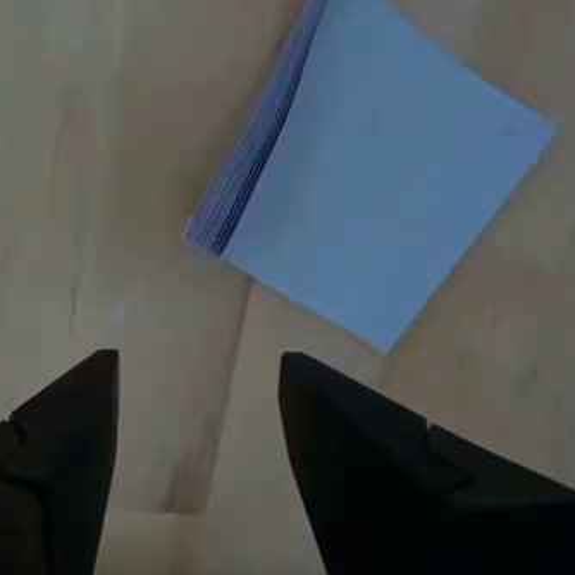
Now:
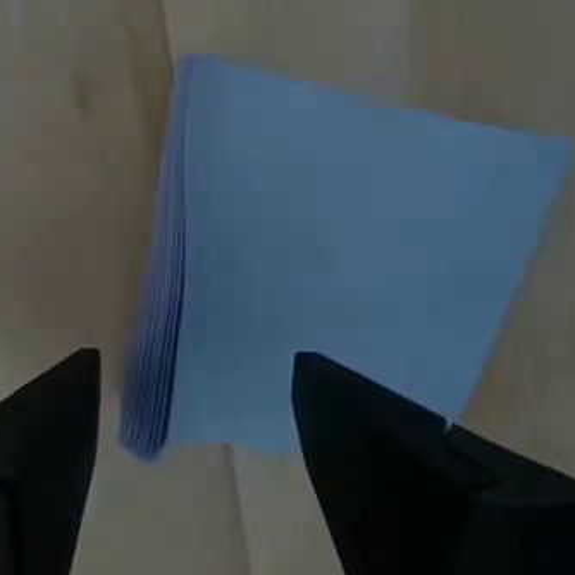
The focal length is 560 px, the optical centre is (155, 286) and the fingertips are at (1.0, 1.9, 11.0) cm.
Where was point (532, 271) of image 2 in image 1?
[496, 228]
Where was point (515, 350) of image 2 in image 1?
[465, 285]
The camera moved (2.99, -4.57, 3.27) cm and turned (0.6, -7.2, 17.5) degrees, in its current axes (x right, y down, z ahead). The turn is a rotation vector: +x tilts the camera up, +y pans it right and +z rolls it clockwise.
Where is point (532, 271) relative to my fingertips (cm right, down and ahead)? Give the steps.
In image 1: (496, 228)
Lens distortion: small
Corrected for the turn = (496, 228) rotated by (-0.6, 7.2, -17.5) degrees = (562, 109)
Disparity in y = 109 - 271 = -162 px
Pixels from centre = 109 - 286 = -177 px
Depth = (focal length * move down - pixels from centre * move ahead) / disparity = (560 * (-4.57) - (-177) * 3.27) / (-162) = (-2559.2 - (-578.79)) / (-162) = -1980.41 / (-162) = 12.2 cm
Right of the camera = (x - centre x) * depth / focal length = (532 - 155) * 12.2 / 560 = 8.2 cm
Down from the camera = (y - centre y) * depth / focal length = (271 - 286) * 12.2 / 560 = -0.3 cm
From the fingertips = (right, down, depth) - fingertips = (8.2, -0.3, 12.2) - (1.0, 1.9, 11.0) = (7.2, -2.2, 1.2) cm
Would the fingertips close on that exact spot? no
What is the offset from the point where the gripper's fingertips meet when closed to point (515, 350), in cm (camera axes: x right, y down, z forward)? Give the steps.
In image 1: (465, 285)
Lens distortion: small
Corrected for the turn = (465, 285) rotated by (-0.6, 7.2, -17.5) degrees = (547, 179)
Disparity in y = 179 - 350 = -171 px
Pixels from centre = 179 - 286 = -107 px
Depth = (focal length * move down - pixels from centre * move ahead) / disparity = (560 * (-4.57) - (-107) * 3.27) / (-171) = (-2559.2 - (-349.89)) / (-171) = -2209.31 / (-171) = 12.9 cm
Right of the camera = (x - centre x) * depth / focal length = (515 - 155) * 12.9 / 560 = 8.3 cm
Down from the camera = (y - centre y) * depth / focal length = (350 - 286) * 12.9 / 560 = 1.5 cm
From the fingertips = (right, down, depth) - fingertips = (8.3, 1.5, 12.9) - (1.0, 1.9, 11.0) = (7.3, -0.4, 1.9) cm
Would the fingertips close on that exact spot? no
